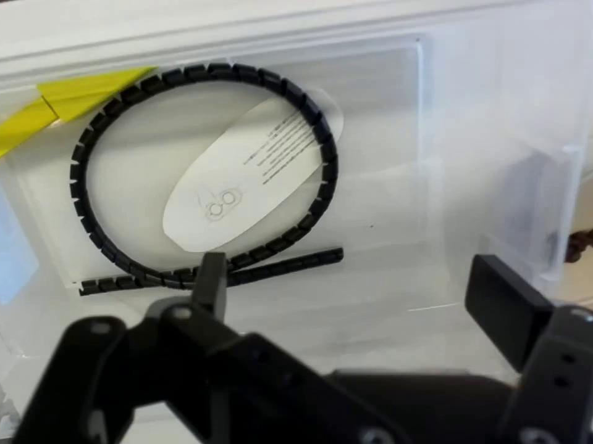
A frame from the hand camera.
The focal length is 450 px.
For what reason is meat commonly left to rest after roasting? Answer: Resting allows the meat to retain more of its juices when it is carved.
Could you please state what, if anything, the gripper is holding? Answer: The gripper does not appear to be holding anything, as its fingers are open with nothing gripped between them.
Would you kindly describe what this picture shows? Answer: The picture shows a view over black gripper fingers into a pale plastic container, which holds a looped black spiral tube, a white oval paper with printed text and a creased yellow strip.
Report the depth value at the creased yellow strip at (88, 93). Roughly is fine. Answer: 0.24 meters
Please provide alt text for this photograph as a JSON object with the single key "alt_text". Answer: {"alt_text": "A black spiral tube looped around a white oval paper in a pale plastic container, with a yellow strip at the upper left and black gripper fingers in the foreground."}
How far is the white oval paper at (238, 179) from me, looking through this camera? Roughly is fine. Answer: 0.31 meters
